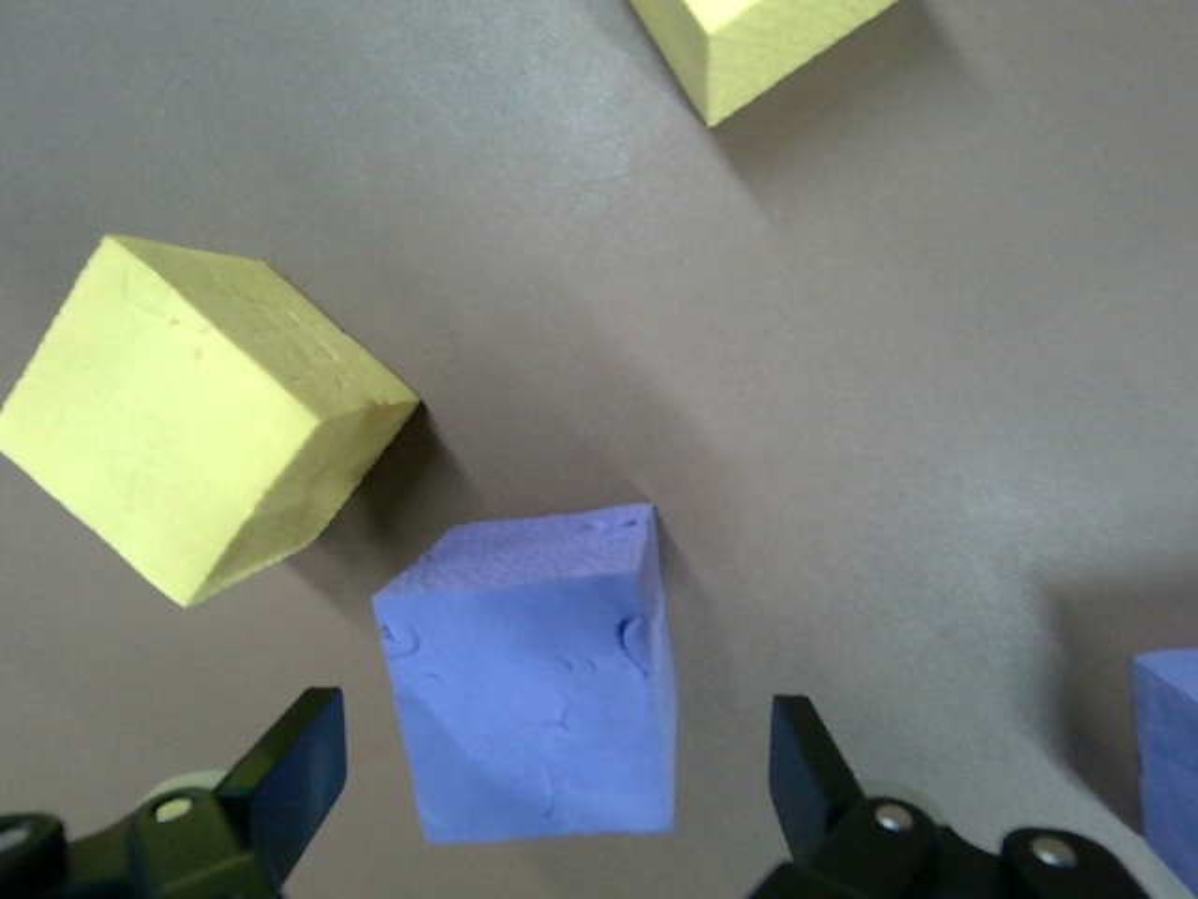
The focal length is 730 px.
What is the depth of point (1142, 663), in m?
0.196
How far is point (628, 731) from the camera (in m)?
0.159
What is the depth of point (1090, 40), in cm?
17.6
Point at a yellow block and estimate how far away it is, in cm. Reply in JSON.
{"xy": [189, 407], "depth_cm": 15.8}
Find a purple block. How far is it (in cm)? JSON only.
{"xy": [526, 641], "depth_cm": 15.8}
